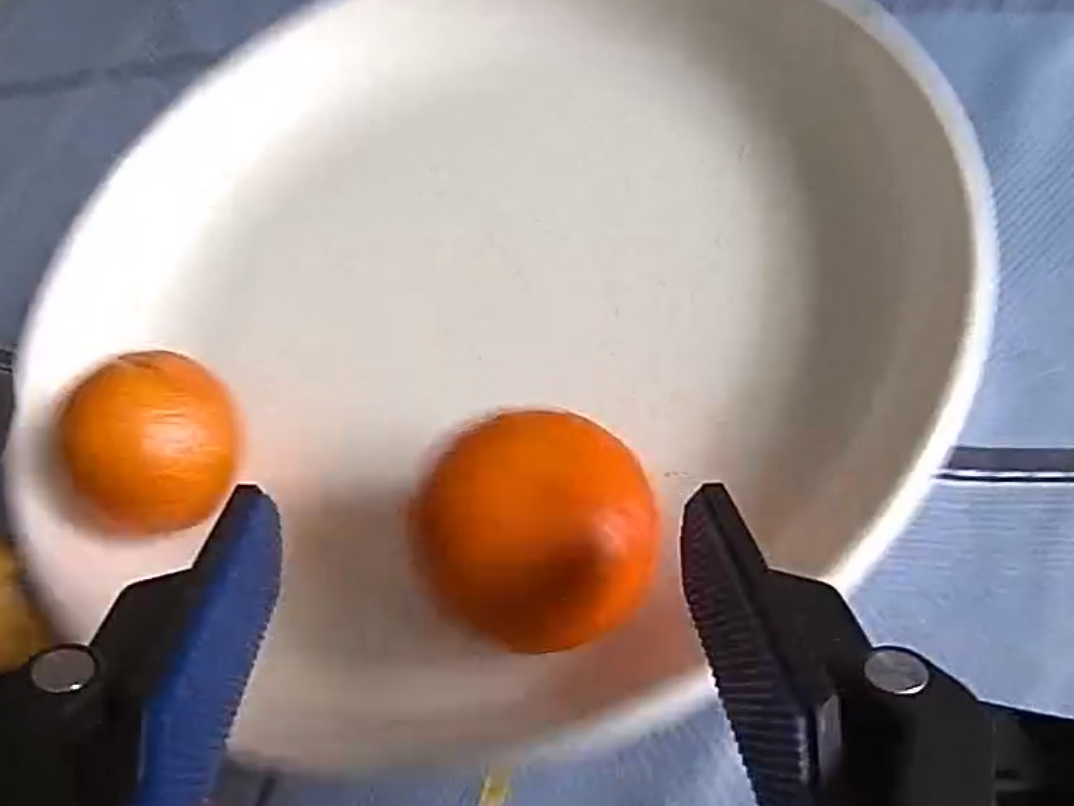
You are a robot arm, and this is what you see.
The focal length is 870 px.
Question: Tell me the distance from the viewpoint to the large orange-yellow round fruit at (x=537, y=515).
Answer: Approximately 14.0 cm.

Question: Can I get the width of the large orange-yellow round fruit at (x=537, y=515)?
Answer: Approximately 4.3 cm.

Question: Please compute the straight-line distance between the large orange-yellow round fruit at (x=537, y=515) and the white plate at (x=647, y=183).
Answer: Approximately 12.2 cm.

